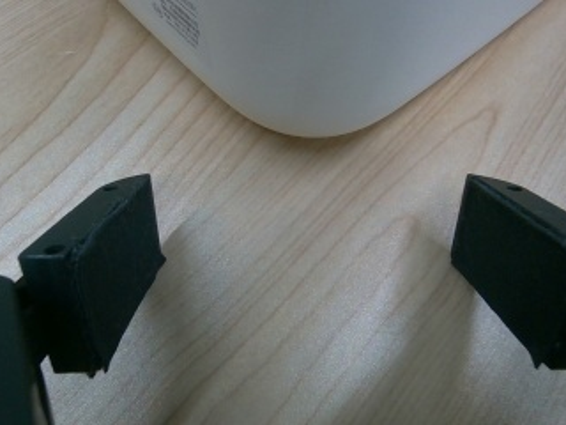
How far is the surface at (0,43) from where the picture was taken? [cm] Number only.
14.3
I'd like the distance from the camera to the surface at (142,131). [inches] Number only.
5.1
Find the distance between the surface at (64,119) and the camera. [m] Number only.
0.131
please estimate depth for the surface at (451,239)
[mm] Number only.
119
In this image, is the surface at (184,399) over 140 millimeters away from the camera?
No.
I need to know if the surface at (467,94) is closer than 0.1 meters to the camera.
No.
